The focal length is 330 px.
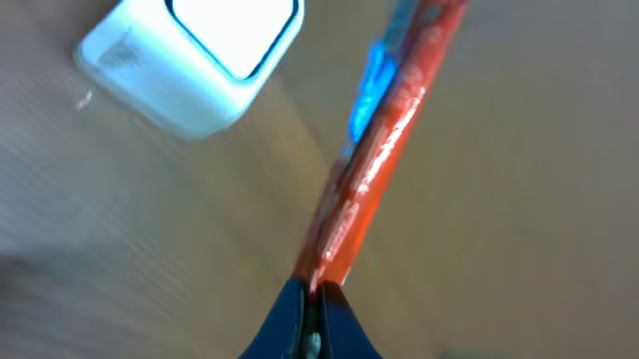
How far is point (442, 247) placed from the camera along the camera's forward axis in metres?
0.449

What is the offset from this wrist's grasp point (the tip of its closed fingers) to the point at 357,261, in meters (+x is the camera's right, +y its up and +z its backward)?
(0.054, -0.074, -0.327)

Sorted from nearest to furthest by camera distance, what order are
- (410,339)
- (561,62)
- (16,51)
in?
(16,51), (561,62), (410,339)

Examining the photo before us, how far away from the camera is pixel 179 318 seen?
0.723ft

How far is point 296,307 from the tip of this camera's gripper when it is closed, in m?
0.022

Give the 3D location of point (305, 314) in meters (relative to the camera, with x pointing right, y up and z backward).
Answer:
(-0.003, -0.034, -0.081)

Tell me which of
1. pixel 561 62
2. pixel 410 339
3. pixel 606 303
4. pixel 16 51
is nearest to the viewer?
pixel 16 51

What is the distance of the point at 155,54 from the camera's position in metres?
0.174

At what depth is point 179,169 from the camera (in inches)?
9.16

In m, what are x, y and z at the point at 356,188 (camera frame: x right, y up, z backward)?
(0.011, -0.003, -0.087)

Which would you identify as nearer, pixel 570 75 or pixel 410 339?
pixel 570 75

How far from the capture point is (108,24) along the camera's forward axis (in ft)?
0.534

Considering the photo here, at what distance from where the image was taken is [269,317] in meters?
0.070

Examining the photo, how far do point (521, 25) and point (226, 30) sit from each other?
0.214m

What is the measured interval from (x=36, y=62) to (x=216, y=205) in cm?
13.8

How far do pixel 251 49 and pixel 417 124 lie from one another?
0.195 metres

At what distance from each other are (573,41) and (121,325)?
36.0 cm

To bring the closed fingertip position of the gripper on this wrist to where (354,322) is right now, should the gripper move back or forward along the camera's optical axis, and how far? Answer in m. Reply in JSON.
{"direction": "back", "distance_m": 0.028}

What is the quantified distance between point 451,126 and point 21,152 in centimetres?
32.5

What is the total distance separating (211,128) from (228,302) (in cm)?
13.7

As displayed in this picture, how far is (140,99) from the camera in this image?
0.207m

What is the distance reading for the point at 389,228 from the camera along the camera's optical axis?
0.462m

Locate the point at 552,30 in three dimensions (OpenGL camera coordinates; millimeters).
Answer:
(173, 108, -234)

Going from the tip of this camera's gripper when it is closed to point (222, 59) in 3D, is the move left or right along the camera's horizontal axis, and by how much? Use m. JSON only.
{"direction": "left", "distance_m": 0.055}

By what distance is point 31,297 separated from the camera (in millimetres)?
160

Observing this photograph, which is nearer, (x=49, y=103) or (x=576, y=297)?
(x=49, y=103)

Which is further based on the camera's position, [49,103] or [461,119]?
[461,119]
